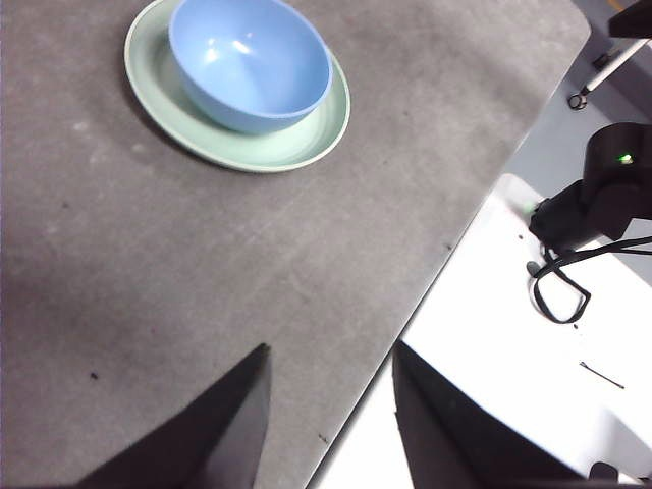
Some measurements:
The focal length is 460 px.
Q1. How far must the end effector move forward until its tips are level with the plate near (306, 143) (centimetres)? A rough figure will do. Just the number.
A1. 33

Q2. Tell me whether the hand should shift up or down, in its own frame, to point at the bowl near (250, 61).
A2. up

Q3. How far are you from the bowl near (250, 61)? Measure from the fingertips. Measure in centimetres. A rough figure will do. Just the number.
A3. 39

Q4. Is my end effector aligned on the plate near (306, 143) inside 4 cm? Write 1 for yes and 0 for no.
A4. 1

